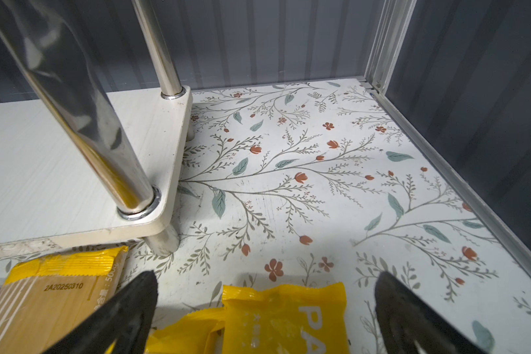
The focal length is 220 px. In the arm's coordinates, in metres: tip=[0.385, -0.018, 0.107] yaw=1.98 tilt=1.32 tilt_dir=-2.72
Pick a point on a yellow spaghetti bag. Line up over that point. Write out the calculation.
Yellow spaghetti bag: at (285, 322)
Where the gripper would land: (265, 332)
Offset right in the image ≈ 0.014 m
Offset up in the image ≈ 0.006 m
Image right, in the arm's axes = (cos(yaw), sin(yaw)) = (cos(1.98), sin(1.98)) = (-0.398, 0.917)
Image up, in the arm's axes = (-sin(yaw), cos(yaw)) = (-0.917, -0.398)
Move = offset right × image right + offset up × image up = 0.014 × (-0.398, 0.917) + 0.006 × (-0.917, -0.398) = (-0.011, 0.010) m
Goal = tip + move = (0.385, -0.018) + (-0.011, 0.010) = (0.374, -0.008) m
Distance to move = √((-0.011)² + 0.010²) = 0.015 m
Already lined up (within 0.02 m)? 0.015 < 0.02, so yes
